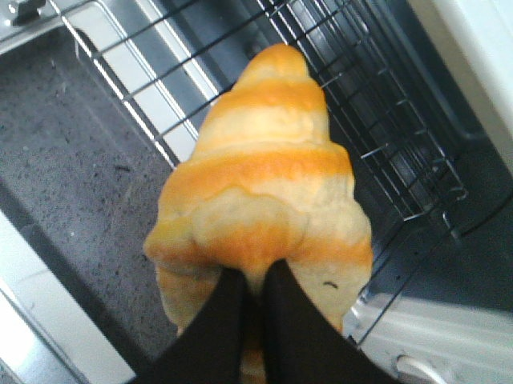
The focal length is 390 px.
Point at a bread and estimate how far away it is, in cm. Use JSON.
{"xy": [260, 195], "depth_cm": 11.0}
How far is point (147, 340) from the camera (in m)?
0.243
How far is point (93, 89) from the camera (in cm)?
25.2
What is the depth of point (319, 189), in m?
0.117
